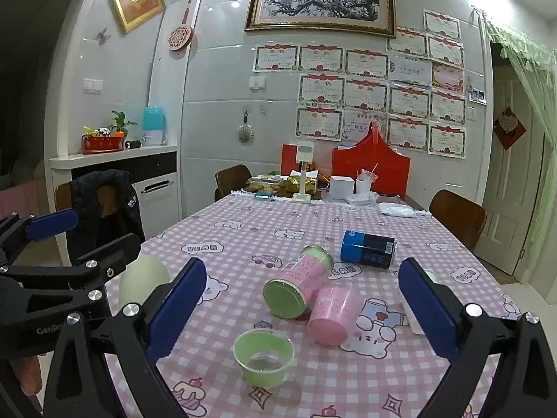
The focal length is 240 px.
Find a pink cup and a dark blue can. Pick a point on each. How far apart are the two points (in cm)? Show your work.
Pink cup: pixel (333, 314), depth ≈ 26.1 cm
Dark blue can: pixel (366, 249), depth ≈ 46.4 cm
Offset across the image ≈ 9.7 cm
Depth offset = 46.4 − 26.1 = 20.3 cm
Distance = √(offset across the image² + depth offset²) = √(9.7² + 20.3²) = 22.5 cm
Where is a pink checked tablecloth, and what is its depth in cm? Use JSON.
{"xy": [341, 386], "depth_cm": 20.2}
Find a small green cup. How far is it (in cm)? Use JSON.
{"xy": [264, 356], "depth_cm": 24.1}
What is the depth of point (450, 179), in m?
1.331
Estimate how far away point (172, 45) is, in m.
1.315
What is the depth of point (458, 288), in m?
0.383
